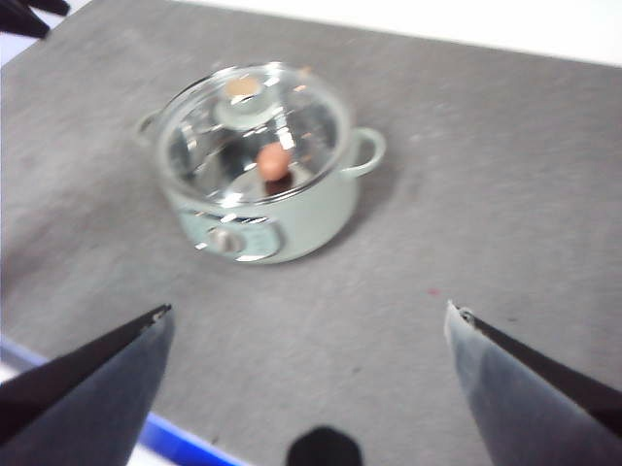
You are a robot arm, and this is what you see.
dist the surface at (254,15) to the surface at (96,19) (m)	0.352
egg (x, y)	(274,162)
depth to the surface at (80,209) (m)	0.641
